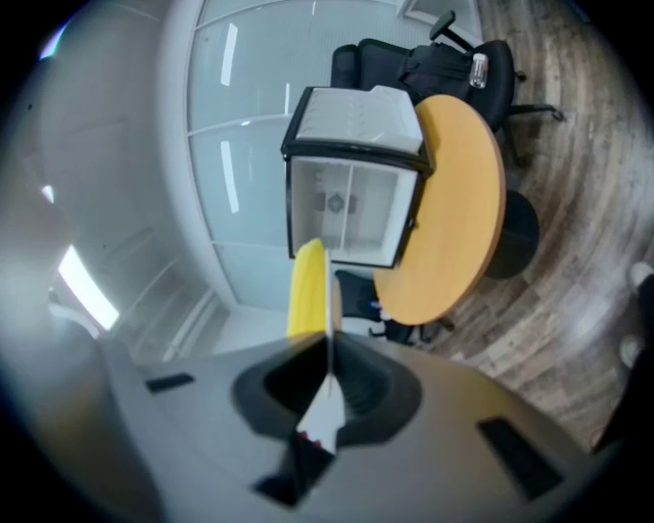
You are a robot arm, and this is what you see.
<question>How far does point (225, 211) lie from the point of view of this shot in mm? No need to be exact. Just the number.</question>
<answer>1241</answer>
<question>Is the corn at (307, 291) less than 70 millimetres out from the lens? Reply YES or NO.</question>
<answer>NO</answer>
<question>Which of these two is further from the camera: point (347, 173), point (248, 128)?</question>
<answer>point (248, 128)</answer>
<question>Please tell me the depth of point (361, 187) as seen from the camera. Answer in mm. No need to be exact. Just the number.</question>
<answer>626</answer>
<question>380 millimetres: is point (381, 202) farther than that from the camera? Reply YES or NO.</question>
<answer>YES</answer>
